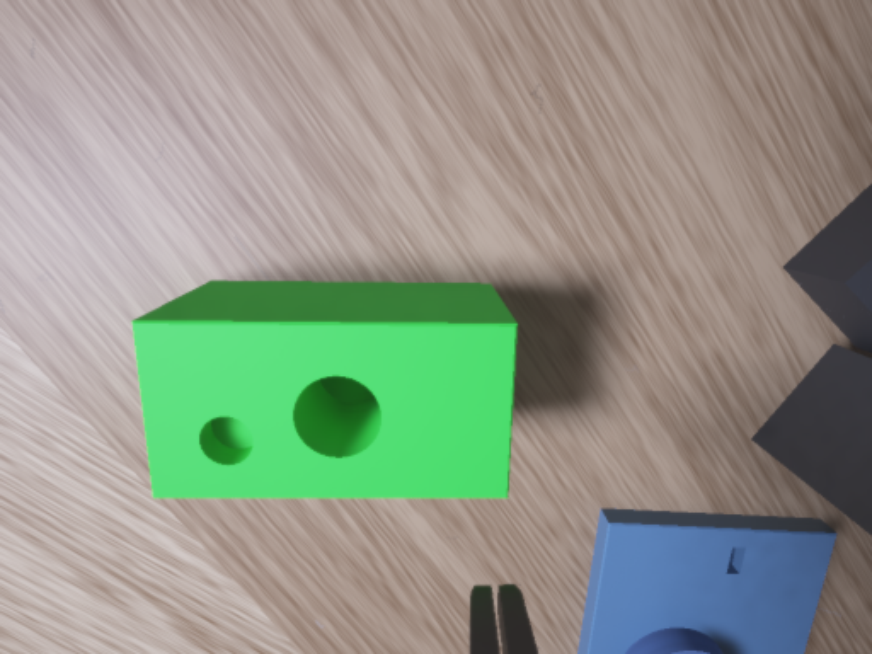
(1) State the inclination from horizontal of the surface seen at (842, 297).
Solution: 90°.
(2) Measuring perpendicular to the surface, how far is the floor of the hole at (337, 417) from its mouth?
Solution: 3.1 centimeters.
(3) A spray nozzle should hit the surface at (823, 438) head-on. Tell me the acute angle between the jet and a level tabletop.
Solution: 0°.
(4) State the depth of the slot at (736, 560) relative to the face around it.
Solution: 0.5 centimeters.
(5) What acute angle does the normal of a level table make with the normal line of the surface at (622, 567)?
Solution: 0°.
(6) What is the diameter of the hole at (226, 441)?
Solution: 1.1 centimeters.
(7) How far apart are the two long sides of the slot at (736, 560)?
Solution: 0.4 centimeters.
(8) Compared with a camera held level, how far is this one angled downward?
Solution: 75°.
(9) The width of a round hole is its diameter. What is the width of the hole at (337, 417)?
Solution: 1.9 centimeters.
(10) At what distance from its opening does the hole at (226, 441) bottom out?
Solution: 0.8 centimeters.
